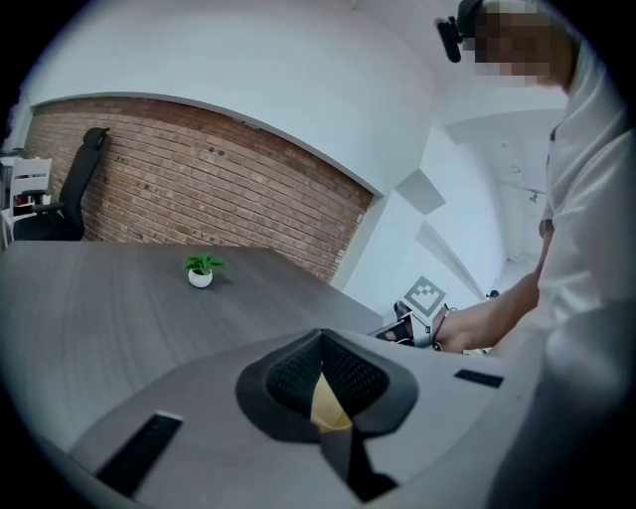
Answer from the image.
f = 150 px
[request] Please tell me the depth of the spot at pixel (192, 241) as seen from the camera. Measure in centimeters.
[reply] 81.8
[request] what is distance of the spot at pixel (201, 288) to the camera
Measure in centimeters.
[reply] 33.8
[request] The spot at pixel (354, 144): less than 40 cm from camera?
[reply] no
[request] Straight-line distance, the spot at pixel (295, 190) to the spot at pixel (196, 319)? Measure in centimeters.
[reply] 87.8
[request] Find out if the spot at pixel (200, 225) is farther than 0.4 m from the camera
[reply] yes
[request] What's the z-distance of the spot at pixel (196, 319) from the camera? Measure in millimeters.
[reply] 250
